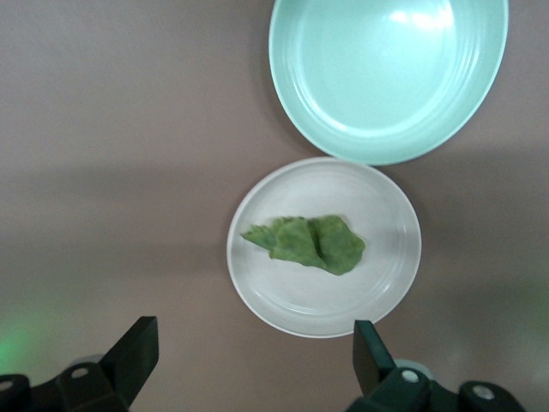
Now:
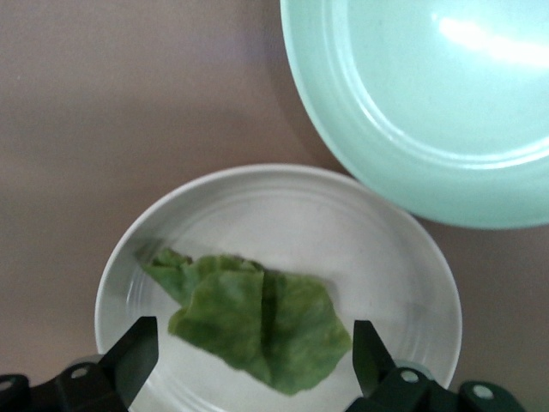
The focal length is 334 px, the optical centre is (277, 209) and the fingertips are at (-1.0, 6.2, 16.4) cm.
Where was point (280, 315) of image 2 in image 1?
[321, 238]
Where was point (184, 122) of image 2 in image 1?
[243, 157]
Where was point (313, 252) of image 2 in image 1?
[328, 202]
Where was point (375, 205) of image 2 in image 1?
[351, 167]
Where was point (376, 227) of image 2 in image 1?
[356, 178]
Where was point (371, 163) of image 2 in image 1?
[340, 147]
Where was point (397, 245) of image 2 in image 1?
[370, 184]
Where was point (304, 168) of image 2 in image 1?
[310, 160]
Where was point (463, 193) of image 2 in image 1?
[392, 147]
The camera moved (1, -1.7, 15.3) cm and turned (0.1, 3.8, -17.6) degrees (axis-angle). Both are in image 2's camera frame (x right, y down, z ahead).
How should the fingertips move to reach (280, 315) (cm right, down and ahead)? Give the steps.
Same point in image 1: (321, 238)
Lens distortion: small
Corrected for the turn = (321, 238) rotated by (-0.1, -3.8, 17.6) degrees = (288, 247)
Disparity in y = 247 - 315 = -68 px
Pixels from centre = 247 - 209 = 38 px
Depth = (focal length · move down - pixels from centre · move ahead) / disparity = (334 · (-1.7) - 38 · 15.3) / (-68) = (-567.8 - 581.4) / (-68) = -1149.2 / (-68) = 16.9 cm
Right of the camera = (x - centre x) · depth / focal length = (280 - 277) · 16.9 / 334 = 0.2 cm
Down from the camera = (y - centre y) · depth / focal length = (315 - 209) · 16.9 / 334 = 5.4 cm
Offset = (right, down, depth) - fingertips = (0.2, 5.4, 16.9) - (-1.0, 6.2, 16.4) = (1.2, -0.8, 0.5) cm
If I closed now, would that point be between the fingertips? maybe
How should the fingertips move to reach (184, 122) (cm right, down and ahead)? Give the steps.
Same point in image 1: (243, 157)
Lens distortion: small
Corrected for the turn = (243, 157) rotated by (-0.1, -3.8, 17.6) degrees = (238, 146)
Disparity in x = 238 - 184 = 54 px
Pixels from centre = 238 - 277 = -39 px
Depth = (focal length · move right - pixels from centre · move ahead) / disparity = (334 · 1 - (-39) · 15.3) / 54 = (334 - (-596.7)) / 54 = 930.7 / 54 = 17.2 cm
Right of the camera = (x - centre x) · depth / focal length = (184 - 277) · 17.2 / 334 = -4.8 cm
Down from the camera = (y - centre y) · depth / focal length = (122 - 209) · 17.2 / 334 = -4.5 cm
Offset = (right, down, depth) - fingertips = (-4.8, -4.5, 17.2) - (-1.0, 6.2, 16.4) = (-3.8, -10.7, 0.8) cm
If I closed now, would that point be between the fingertips? no
